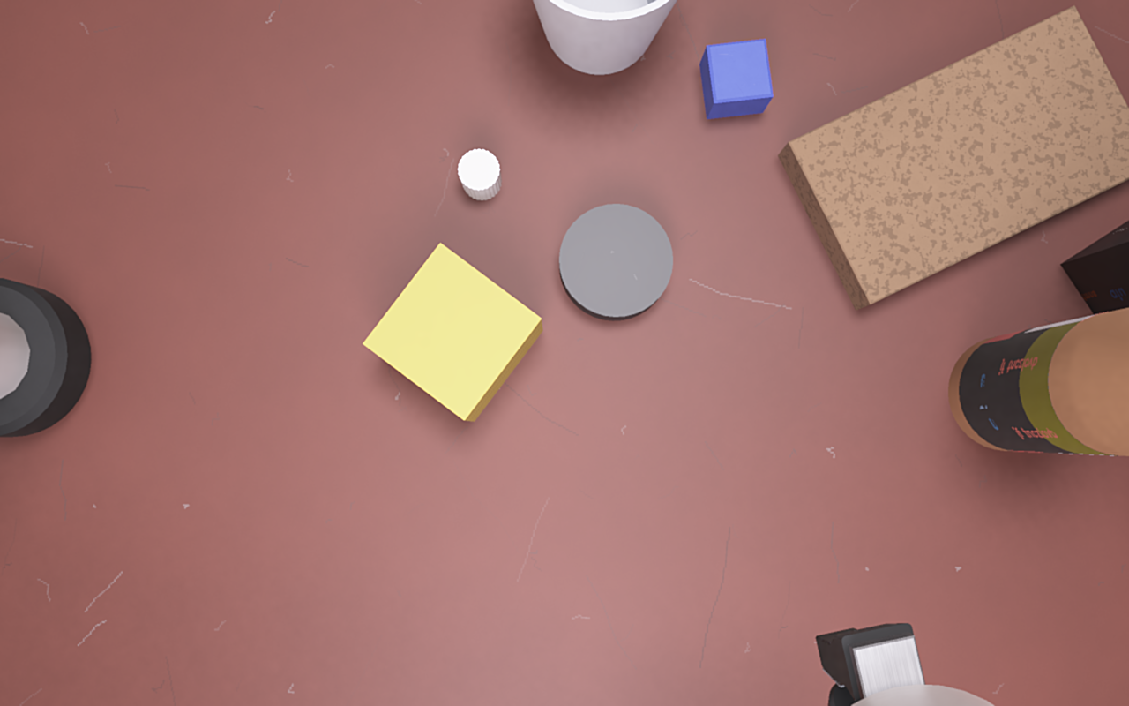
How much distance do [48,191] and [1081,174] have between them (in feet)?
1.740

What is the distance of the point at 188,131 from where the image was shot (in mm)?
562

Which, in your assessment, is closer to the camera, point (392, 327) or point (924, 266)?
point (392, 327)

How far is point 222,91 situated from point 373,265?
123mm

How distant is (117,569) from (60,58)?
27.0 centimetres

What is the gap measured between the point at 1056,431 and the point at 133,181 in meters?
0.463

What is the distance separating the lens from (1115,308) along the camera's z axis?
53.4cm

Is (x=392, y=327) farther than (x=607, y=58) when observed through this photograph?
No

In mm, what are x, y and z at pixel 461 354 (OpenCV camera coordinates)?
(-48, 1, 495)

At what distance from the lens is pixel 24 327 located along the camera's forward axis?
1.702ft

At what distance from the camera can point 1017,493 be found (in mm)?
550

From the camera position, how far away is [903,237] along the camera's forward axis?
20.94 inches

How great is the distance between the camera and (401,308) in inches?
19.54

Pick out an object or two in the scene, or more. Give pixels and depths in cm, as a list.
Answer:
- cube [736, 78]: 53.5 cm
- block [455, 334]: 49.5 cm

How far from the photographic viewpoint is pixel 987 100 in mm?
537

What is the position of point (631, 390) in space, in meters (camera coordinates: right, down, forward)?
(0.035, 0.019, 0.553)

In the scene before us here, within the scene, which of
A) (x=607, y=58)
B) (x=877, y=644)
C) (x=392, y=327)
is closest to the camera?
(x=877, y=644)

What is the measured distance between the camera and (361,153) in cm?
56.2
